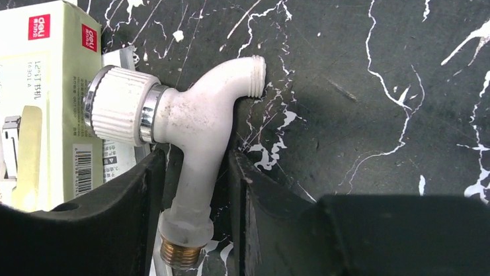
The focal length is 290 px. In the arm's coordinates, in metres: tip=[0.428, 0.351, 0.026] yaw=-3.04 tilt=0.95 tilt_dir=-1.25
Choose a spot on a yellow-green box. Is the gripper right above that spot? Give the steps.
Yellow-green box: pixel (22, 92)
Going straight down, the gripper lands at: (195, 155)
Error right in the picture ≈ -0.078 m
Error up in the picture ≈ 0.032 m
Picture right, in the arm's axes = (cos(yaw), sin(yaw)) = (cos(-3.04), sin(-3.04)) = (-0.995, -0.101)
Picture up, in the arm's axes = (-sin(yaw), cos(yaw)) = (0.101, -0.995)
Move = error right × picture right + error up × picture up = -0.078 × (-0.995, -0.101) + 0.032 × (0.101, -0.995) = (0.081, -0.024) m
Goal = tip + move = (0.428, 0.351) + (0.081, -0.024) = (0.509, 0.327) m
Length of the move = √(0.081² + (-0.024)²) = 0.084 m
Lined up (within 0.02 m)? 0.084 ≥ 0.02, so no
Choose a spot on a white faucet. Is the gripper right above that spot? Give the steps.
White faucet: pixel (200, 126)
Going straight down, the gripper lands at: (195, 155)
Error right in the picture ≈ 0.007 m
Error up in the picture ≈ 0.015 m
Picture right, in the arm's axes = (cos(yaw), sin(yaw)) = (cos(-3.04), sin(-3.04)) = (-0.995, -0.101)
Picture up, in the arm's axes = (-sin(yaw), cos(yaw)) = (0.101, -0.995)
Move = error right × picture right + error up × picture up = 0.007 × (-0.995, -0.101) + 0.015 × (0.101, -0.995) = (-0.005, -0.016) m
Goal = tip + move = (0.428, 0.351) + (-0.005, -0.016) = (0.423, 0.335) m
Length of the move = √((-0.005)² + (-0.016)²) = 0.017 m
Lined up (within 0.02 m)? 0.017 < 0.02, so yes
